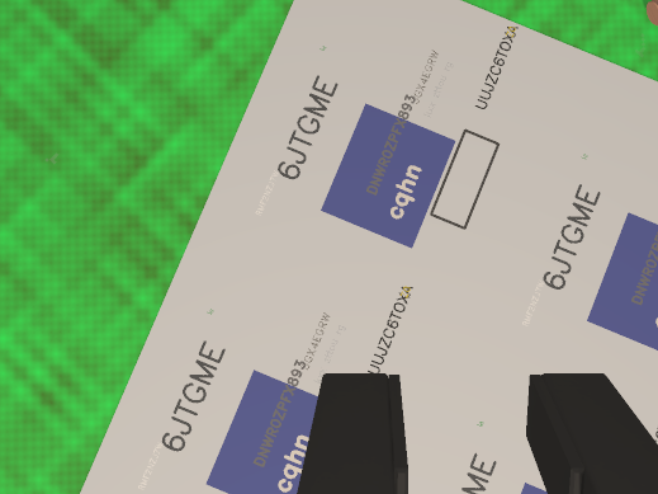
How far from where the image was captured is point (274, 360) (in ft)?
0.562

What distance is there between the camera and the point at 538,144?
6.83 inches

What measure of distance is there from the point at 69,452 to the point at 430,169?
10.0 cm

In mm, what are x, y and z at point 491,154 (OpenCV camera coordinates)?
(37, -21, 173)

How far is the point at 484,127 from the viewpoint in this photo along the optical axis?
0.570 feet

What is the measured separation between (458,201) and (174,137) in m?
0.065

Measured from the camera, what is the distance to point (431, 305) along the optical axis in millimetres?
172

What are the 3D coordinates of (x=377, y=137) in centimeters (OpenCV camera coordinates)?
(1.1, -2.5, 17.4)

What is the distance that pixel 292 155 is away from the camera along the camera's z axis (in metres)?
0.174

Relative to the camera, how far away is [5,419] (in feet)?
0.562

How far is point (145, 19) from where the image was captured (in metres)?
0.176

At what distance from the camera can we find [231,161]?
174 millimetres

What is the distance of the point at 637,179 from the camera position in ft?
0.567

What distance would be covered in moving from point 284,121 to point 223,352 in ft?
0.173

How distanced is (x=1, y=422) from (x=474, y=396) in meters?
0.103

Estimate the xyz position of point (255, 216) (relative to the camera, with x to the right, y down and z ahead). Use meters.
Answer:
(-0.016, -0.007, 0.173)
